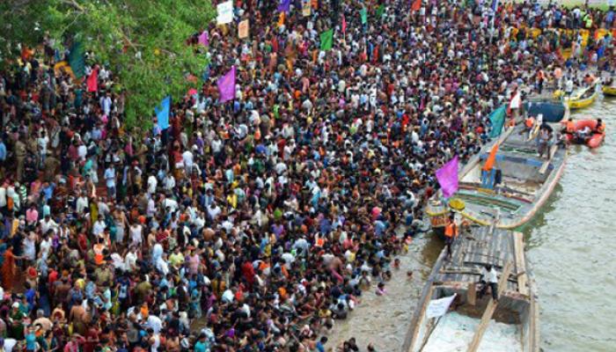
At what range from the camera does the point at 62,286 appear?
1914cm

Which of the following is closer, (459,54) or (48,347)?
(48,347)

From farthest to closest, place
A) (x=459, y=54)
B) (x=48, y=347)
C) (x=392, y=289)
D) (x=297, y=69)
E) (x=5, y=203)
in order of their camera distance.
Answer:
1. (x=459, y=54)
2. (x=297, y=69)
3. (x=392, y=289)
4. (x=5, y=203)
5. (x=48, y=347)

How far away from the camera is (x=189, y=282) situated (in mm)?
21297

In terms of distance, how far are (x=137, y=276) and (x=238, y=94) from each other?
11678mm

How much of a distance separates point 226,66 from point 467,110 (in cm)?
1057

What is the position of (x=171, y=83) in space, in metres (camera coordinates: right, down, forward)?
(-3.67, -2.49, 24.94)

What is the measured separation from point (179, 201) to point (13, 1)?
692 cm

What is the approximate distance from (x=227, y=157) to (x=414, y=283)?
21.5ft

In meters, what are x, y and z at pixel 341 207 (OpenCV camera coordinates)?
(0.99, 0.91, 27.05)

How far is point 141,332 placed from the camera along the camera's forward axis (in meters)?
18.8

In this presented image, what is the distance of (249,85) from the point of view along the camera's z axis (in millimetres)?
32500

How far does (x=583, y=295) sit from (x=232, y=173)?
10.8m

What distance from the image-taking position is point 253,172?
2716cm

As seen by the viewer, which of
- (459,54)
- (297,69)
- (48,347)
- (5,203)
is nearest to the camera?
(48,347)

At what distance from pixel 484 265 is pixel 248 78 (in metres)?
12.0

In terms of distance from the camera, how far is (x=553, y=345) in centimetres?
2433

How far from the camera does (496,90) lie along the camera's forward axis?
4262 cm

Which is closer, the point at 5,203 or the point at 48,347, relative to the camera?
the point at 48,347

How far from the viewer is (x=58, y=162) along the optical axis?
2444 cm

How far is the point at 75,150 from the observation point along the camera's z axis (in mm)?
24672

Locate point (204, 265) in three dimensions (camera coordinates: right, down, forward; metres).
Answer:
(-2.45, 2.12, 22.05)

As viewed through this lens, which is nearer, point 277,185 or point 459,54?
point 277,185
